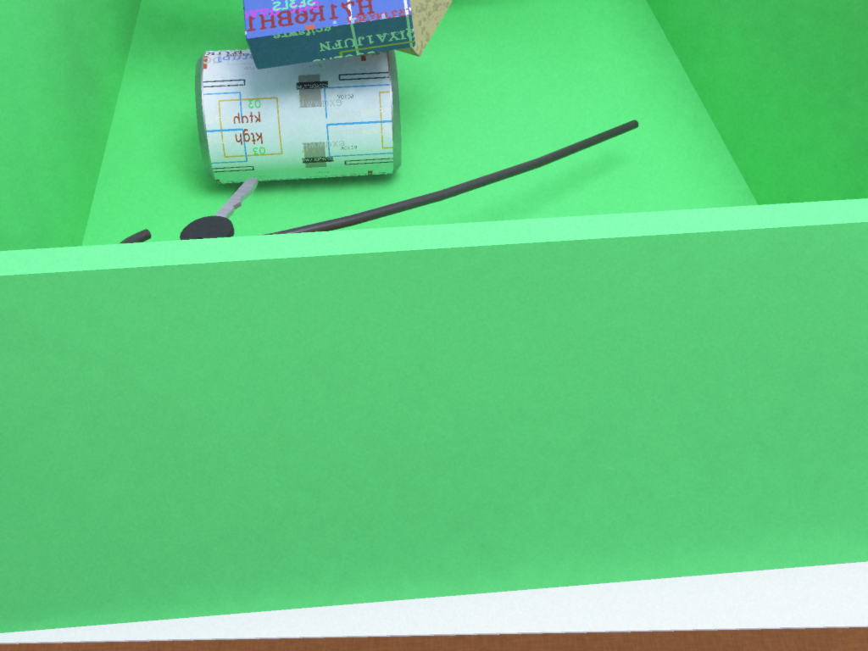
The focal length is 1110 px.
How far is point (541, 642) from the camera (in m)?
1.168
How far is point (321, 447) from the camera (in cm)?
37.4
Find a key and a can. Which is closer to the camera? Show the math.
Key: pixel (220, 219), depth ≈ 50.9 cm
Can: pixel (297, 117), depth ≈ 60.2 cm
Comparison: 50.9 < 60.2
Closer: key
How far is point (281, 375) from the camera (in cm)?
35.1
